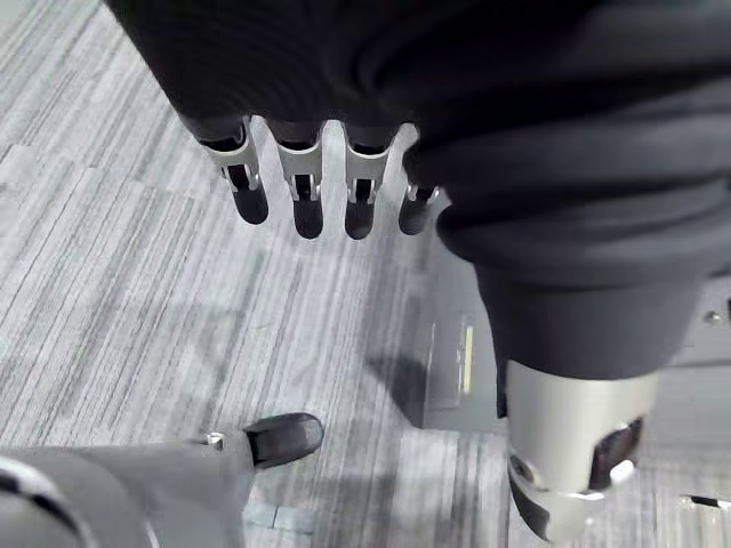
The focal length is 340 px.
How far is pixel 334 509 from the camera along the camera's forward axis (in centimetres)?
51.3

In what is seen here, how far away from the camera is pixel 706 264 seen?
0.065 meters

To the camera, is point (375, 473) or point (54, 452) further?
point (375, 473)

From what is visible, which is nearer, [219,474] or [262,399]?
[219,474]

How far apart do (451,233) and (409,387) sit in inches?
20.81

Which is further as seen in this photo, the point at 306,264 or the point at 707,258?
the point at 306,264

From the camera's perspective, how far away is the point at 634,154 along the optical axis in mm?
57

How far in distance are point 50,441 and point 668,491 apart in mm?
986

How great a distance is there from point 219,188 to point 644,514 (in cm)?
93.6

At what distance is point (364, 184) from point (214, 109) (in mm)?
69

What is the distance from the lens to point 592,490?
10.6cm

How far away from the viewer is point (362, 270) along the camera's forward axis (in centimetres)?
62.2

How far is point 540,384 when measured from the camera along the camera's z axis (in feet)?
0.302

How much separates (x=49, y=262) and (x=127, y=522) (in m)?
0.568

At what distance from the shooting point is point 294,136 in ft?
0.378

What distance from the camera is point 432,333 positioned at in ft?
1.990

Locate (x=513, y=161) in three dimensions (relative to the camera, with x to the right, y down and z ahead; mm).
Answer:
(25, -22, 62)

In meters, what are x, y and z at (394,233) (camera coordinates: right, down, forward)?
(0.038, -0.098, 0.655)

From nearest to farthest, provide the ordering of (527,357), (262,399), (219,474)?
(527,357), (219,474), (262,399)

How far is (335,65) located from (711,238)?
76 mm

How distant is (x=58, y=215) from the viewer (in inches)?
22.25

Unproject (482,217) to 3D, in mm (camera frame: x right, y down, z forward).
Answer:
(23, -14, 72)

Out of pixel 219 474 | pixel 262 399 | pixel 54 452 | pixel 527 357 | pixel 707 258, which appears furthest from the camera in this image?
pixel 262 399
